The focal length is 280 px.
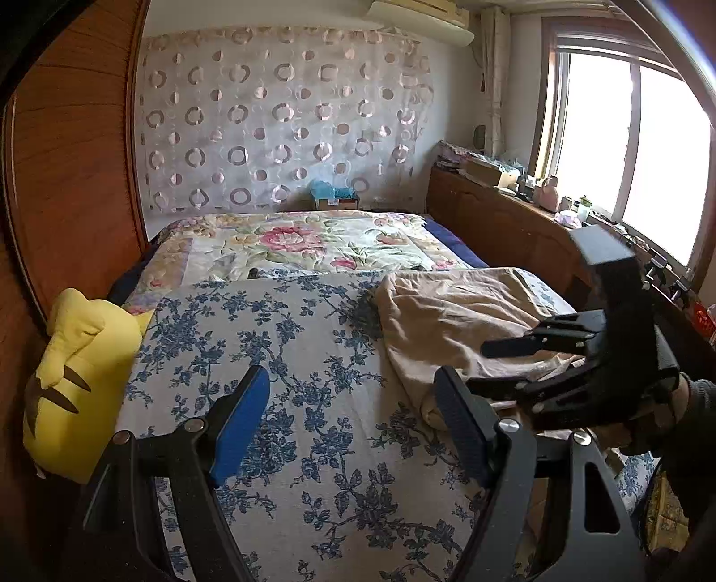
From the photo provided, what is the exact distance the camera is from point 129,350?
39.7 centimetres

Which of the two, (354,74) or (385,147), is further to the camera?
(385,147)

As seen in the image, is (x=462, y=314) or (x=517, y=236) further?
(x=517, y=236)

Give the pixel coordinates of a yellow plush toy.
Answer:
[76,372]

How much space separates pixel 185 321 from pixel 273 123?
1.878 metres

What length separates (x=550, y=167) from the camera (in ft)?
4.965

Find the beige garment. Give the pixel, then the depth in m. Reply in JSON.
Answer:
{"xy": [457, 314], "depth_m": 0.308}

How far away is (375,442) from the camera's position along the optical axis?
0.199m

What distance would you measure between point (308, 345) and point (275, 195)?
1935mm

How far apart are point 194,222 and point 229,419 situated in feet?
4.464

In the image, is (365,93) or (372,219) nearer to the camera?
(372,219)

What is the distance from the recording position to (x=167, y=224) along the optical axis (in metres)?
1.756

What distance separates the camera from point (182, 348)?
0.841 ft

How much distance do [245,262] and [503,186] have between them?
1694 millimetres

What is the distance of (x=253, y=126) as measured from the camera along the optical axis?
5.202 feet

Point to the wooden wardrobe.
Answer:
(76, 157)

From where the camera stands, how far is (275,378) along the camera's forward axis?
0.241 m

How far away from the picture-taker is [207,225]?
3.826ft

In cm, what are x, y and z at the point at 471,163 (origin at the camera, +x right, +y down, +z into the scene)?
(89.6, -102.5, 172.4)

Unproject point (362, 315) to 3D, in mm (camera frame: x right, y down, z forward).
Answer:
(14, 17, 329)
